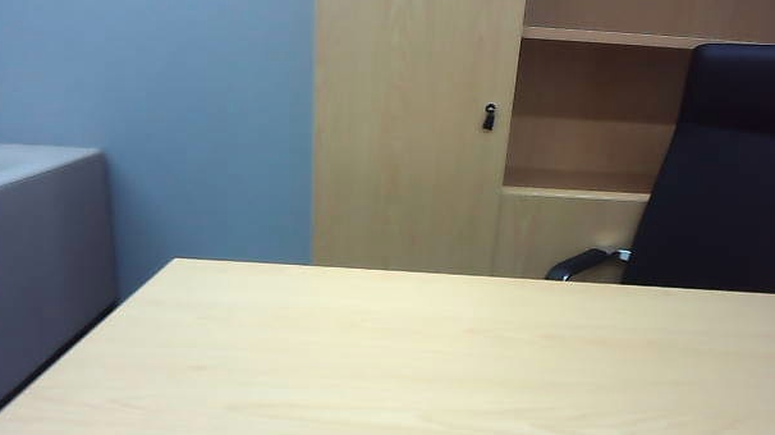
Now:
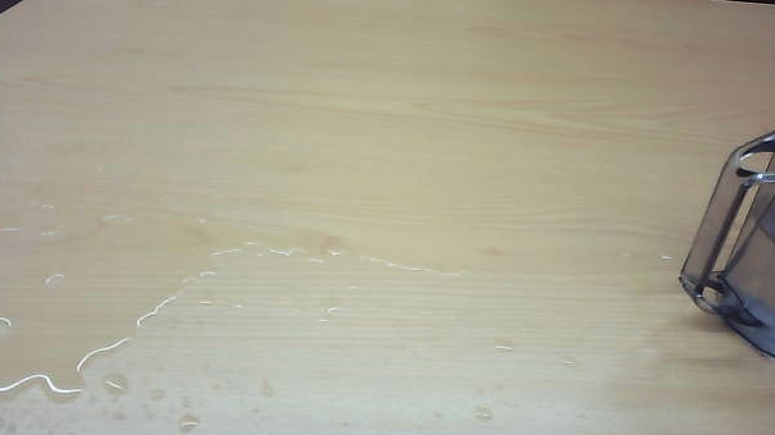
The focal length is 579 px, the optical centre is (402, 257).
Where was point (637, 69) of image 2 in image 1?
[604, 371]
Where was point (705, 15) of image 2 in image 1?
[663, 308]
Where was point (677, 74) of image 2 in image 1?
[638, 376]
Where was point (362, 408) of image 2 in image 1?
out of view
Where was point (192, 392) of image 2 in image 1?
out of view
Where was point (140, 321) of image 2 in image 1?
out of view
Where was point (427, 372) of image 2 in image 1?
out of view
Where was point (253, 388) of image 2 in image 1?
out of view
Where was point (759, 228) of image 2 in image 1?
out of view
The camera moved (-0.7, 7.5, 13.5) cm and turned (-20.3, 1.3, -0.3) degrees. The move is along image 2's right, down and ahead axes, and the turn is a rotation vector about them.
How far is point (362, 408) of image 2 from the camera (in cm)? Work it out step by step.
Match in image 1: out of view, so can't triangulate
Estimated depth ≈ 24.7 cm
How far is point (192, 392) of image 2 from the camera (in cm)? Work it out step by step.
Match in image 1: out of view, so can't triangulate
Estimated depth ≈ 24.8 cm
